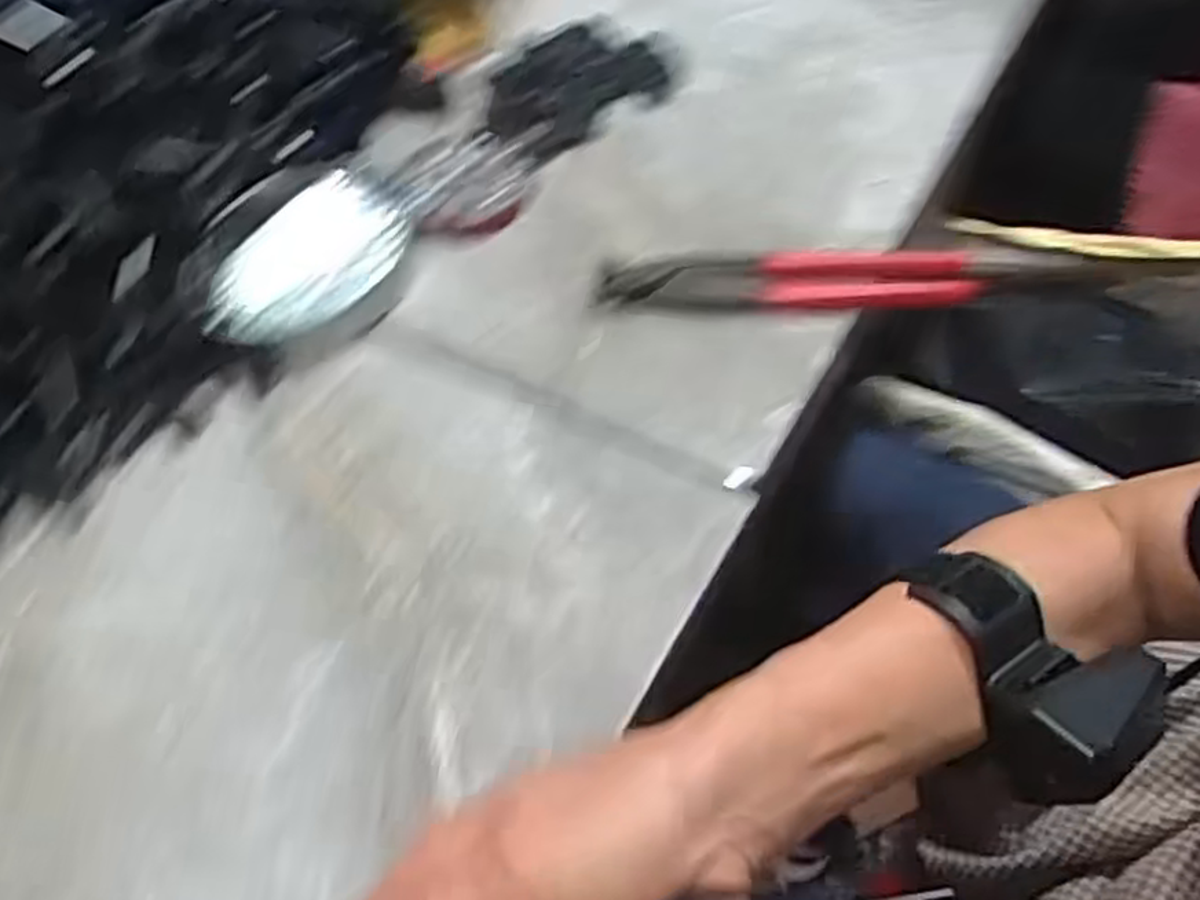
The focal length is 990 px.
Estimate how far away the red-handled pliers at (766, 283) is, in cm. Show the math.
Edge pixels: (597, 281), (984, 281)
Real size parallel to the image plane ≈ 21.1 cm
Apparent size = 984 - 597 = 387 px
Depth = focal length × real size / apparent size = 990 × 21.1 / 387 = 54.0 cm
